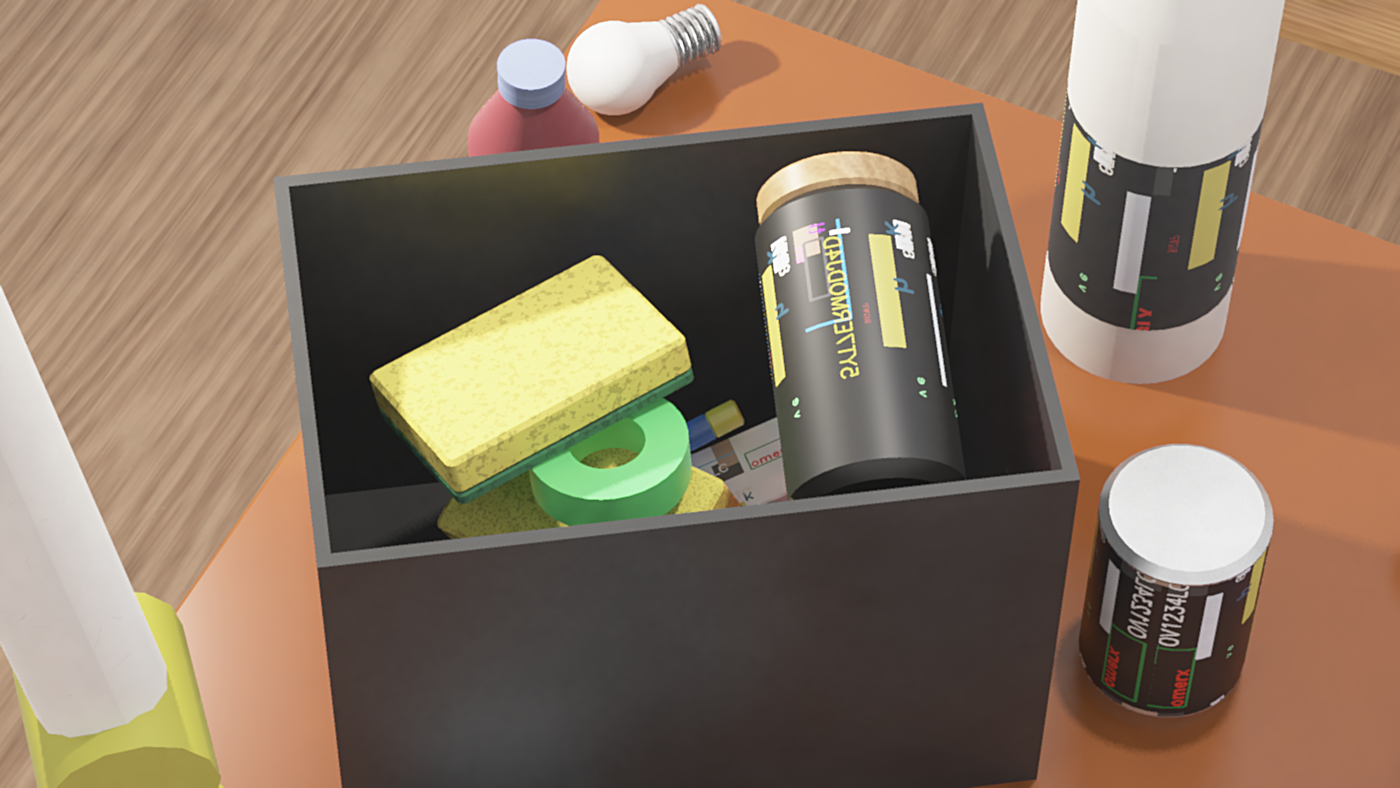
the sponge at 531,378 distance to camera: 1.65 meters
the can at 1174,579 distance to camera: 1.69 meters
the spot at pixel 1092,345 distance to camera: 1.87 meters
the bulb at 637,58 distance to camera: 1.95 meters
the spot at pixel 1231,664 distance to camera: 1.75 meters
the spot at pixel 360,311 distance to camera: 1.74 meters
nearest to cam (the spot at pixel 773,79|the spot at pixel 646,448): the spot at pixel 646,448
